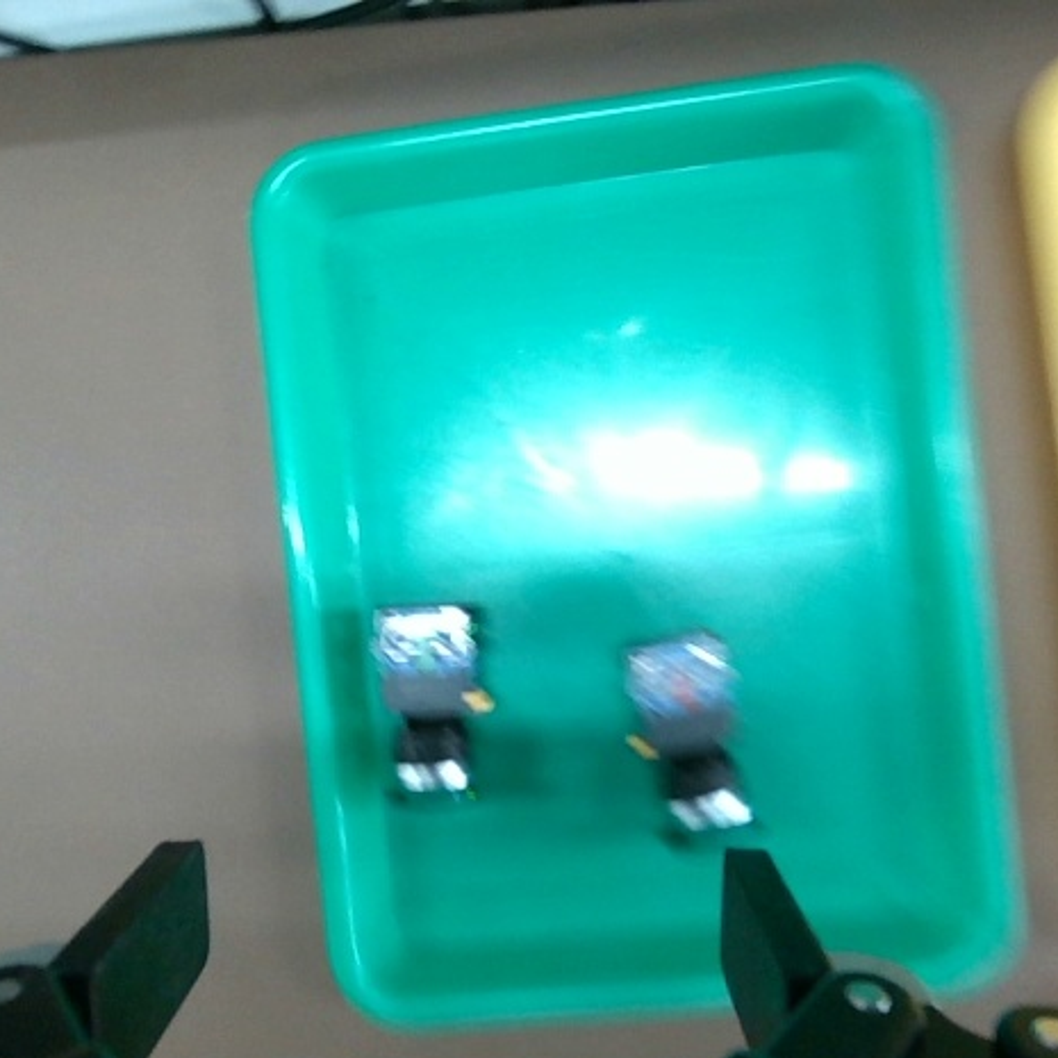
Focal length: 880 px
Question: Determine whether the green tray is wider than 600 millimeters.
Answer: nope

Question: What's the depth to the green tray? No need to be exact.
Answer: 344 millimeters

